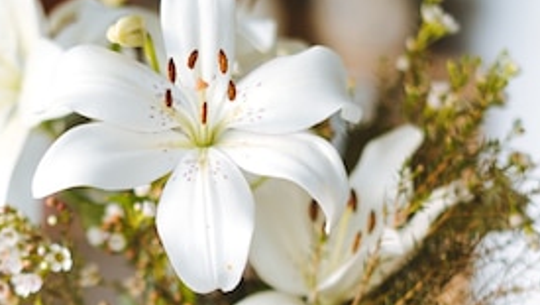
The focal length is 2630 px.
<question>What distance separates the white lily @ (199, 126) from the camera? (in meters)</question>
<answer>1.20 m</answer>
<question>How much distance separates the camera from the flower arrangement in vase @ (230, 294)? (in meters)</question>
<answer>1.34 m</answer>
